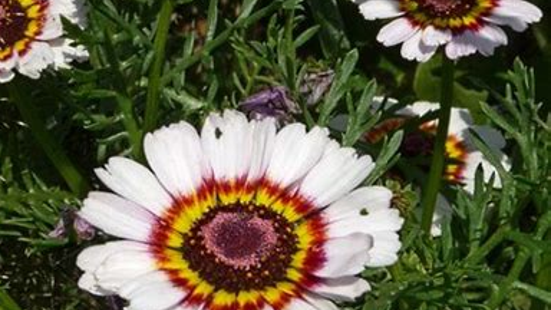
Question: Please work out how wide the dark purple flower center at <240, 247> is.
Answer: 23 mm

Question: Estimate the distance that separates the flower stem at <438, 148> and the dark purple flower center at <240, 247>.
Answer: 83 mm

